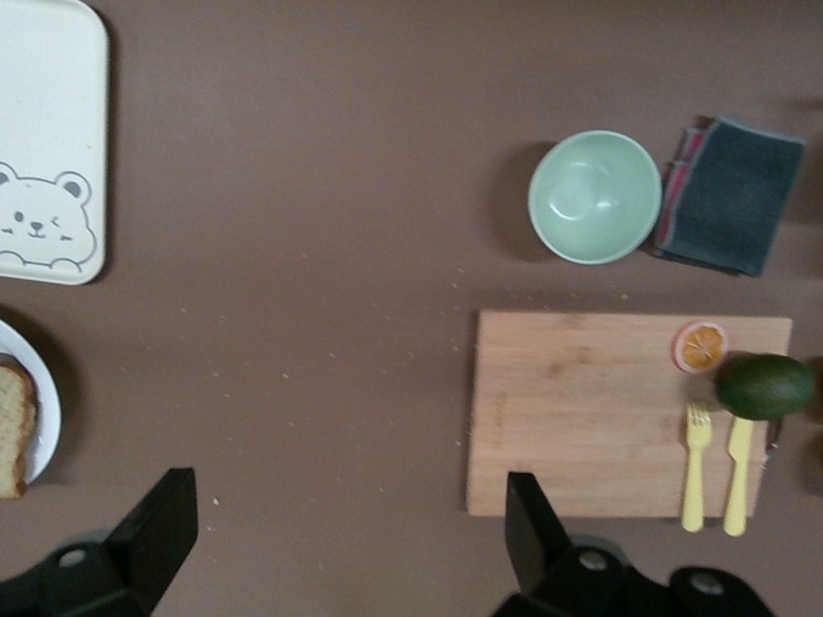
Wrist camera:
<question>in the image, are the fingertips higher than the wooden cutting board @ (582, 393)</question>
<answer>No.</answer>
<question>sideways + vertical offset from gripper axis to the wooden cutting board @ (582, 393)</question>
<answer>The gripper should go 8.6 in right and 3.6 in down.</answer>
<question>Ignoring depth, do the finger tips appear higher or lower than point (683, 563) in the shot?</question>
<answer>In the shot, the finger tips appear higher than point (683, 563).</answer>
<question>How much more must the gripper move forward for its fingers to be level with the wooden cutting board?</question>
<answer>It's 15.1 in.</answer>
